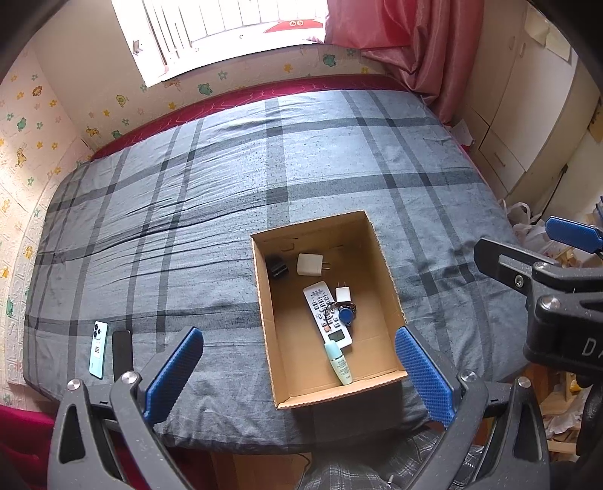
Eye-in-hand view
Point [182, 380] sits 88 mm from the camera.
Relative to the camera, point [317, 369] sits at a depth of 397 mm.
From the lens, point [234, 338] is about 441 mm away.
